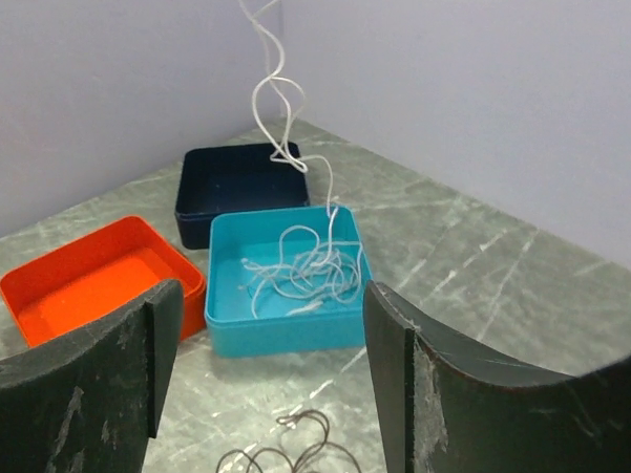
Looking through the camera, the point at x=371, y=299 is about 135 mm away.
The image puts the point at x=314, y=261 at a depth of 602 mm.
The 3D distance between the point at x=614, y=248 and the point at x=314, y=261 comes to 384 mm.
Along the camera's viewing axis, the point at x=248, y=80 is 874 mm out.
Comparing the point at x=614, y=248 and the point at x=333, y=11, the more distant object is the point at x=333, y=11.
The estimated depth of the point at x=424, y=329 from the camera is 97 mm.
